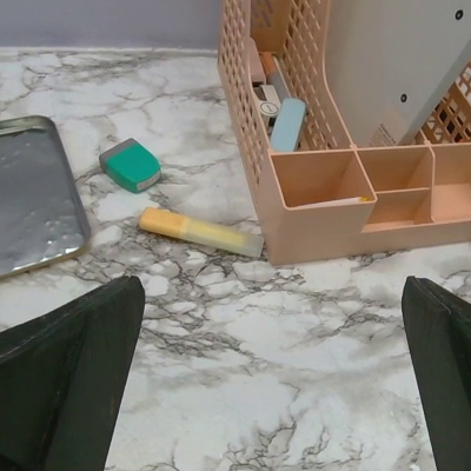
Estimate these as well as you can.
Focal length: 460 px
the green eraser at 130,165 width across (cm): 5.6
sensor-to-yellow marker at 161,221 distance (cm): 43.2
the peach plastic organiser at 431,190 distance to camera (cm): 45.4
